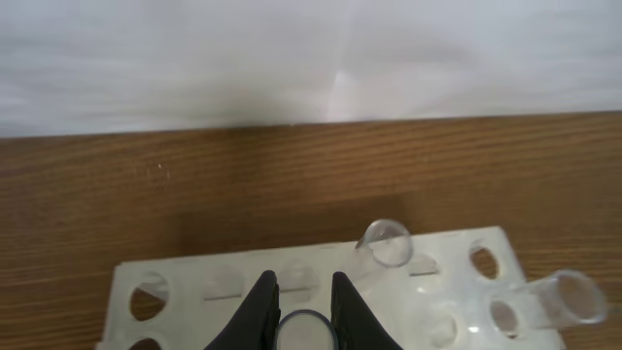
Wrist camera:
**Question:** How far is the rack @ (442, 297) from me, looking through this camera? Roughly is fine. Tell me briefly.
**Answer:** Close to 0.14 m.

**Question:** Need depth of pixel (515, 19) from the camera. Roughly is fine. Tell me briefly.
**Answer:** 0.23 m from the camera.

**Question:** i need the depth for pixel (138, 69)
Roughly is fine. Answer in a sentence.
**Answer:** It's 0.23 m away.

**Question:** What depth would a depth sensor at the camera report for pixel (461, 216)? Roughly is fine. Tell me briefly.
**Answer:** Maybe 0.26 m.

